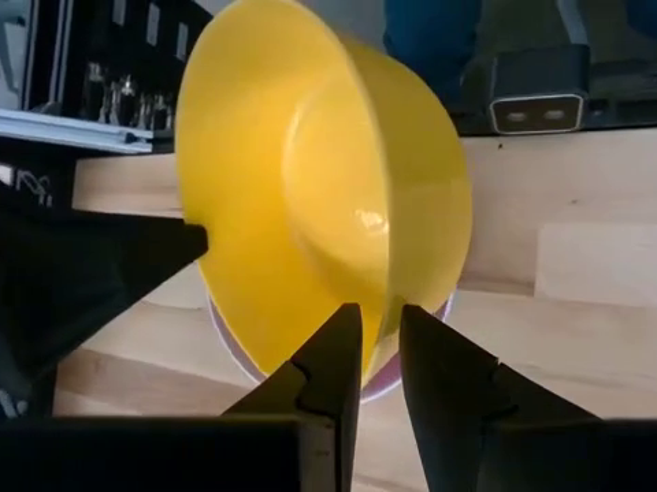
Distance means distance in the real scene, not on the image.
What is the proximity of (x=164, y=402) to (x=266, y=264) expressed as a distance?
0.26 meters

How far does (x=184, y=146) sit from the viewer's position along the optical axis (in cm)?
17.1

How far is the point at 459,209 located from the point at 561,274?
0.497 feet

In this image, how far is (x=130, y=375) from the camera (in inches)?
16.12

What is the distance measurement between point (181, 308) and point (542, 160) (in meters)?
0.30

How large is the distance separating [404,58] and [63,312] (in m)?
0.59

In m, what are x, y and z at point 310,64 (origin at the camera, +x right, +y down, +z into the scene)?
(-0.006, -0.063, 0.155)

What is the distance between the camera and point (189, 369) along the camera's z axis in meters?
0.37

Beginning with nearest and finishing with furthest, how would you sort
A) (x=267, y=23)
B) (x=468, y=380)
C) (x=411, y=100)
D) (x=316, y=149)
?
(x=468, y=380) < (x=411, y=100) < (x=267, y=23) < (x=316, y=149)

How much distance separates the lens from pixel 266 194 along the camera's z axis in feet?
0.62

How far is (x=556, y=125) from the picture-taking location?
0.23m

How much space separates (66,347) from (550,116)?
237mm

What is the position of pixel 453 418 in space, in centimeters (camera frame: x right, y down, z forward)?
(2.0, 2.8, 7.0)

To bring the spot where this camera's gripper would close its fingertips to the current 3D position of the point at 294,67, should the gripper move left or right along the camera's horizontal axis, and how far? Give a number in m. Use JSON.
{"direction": "left", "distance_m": 0.027}

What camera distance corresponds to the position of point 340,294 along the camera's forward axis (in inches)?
6.93

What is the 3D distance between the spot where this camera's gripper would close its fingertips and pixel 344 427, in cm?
5.6

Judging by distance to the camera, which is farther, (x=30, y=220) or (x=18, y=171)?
(x=18, y=171)

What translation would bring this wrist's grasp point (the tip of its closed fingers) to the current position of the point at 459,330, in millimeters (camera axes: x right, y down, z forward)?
(65, 31, 158)

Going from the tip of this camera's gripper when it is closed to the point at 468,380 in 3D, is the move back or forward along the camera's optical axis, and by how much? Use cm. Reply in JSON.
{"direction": "back", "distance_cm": 4.3}

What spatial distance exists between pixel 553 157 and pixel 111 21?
465 mm

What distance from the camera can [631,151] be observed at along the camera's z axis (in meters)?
0.23

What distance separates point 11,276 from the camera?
14.2 centimetres

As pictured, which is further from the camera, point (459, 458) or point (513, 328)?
point (513, 328)

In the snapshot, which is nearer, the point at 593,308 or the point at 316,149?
the point at 316,149

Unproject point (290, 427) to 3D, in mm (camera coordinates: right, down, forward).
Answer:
(-3, 14, 35)

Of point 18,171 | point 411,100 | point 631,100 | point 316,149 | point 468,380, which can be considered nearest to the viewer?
point 468,380

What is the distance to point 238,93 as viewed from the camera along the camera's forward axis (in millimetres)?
165
